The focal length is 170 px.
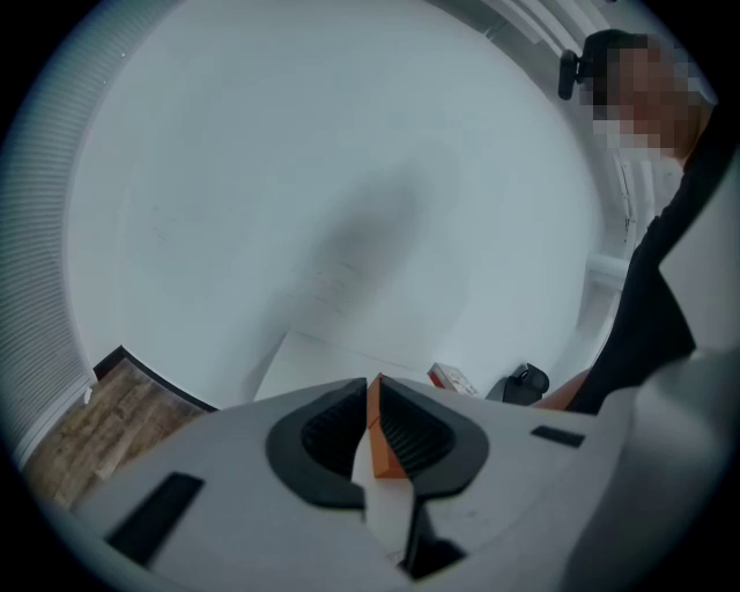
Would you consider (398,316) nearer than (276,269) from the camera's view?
No

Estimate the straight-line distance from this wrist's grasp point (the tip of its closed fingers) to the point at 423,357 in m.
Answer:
0.697

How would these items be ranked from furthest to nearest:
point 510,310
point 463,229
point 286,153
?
point 510,310
point 463,229
point 286,153

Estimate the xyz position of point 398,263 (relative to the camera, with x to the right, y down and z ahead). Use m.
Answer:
(0.094, -0.106, 0.580)

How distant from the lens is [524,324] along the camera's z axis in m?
0.793

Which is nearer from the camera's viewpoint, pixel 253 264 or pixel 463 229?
pixel 253 264

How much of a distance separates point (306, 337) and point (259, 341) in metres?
0.194

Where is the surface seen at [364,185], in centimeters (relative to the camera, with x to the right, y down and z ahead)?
(-1.8, -33.5, 48.6)

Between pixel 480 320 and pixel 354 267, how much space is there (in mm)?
612

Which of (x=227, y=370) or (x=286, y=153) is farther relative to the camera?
(x=227, y=370)

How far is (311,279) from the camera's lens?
1.818 feet

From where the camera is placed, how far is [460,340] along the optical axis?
0.735 metres

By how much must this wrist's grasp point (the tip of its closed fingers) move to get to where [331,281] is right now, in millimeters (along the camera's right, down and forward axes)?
(-138, -95, 457)

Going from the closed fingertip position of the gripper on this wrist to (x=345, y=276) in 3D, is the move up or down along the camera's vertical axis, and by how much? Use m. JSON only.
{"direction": "up", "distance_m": 0.111}

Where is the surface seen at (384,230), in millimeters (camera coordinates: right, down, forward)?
(44, -204, 540)

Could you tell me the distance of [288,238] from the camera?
50.2 cm

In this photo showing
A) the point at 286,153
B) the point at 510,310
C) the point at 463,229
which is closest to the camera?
the point at 286,153

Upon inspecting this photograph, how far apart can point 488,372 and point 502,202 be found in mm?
902

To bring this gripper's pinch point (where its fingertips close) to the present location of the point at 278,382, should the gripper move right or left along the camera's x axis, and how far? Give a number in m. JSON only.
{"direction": "left", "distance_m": 0.235}

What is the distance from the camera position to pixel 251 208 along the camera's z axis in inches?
17.72

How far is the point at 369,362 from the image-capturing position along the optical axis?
0.653 m

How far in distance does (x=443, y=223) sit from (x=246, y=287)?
713 millimetres

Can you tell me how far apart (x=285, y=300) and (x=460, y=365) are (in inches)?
33.71

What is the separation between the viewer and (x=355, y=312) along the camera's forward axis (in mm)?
614

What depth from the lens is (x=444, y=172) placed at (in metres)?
0.502

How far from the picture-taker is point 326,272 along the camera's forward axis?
0.555 metres

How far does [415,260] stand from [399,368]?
1.484 ft
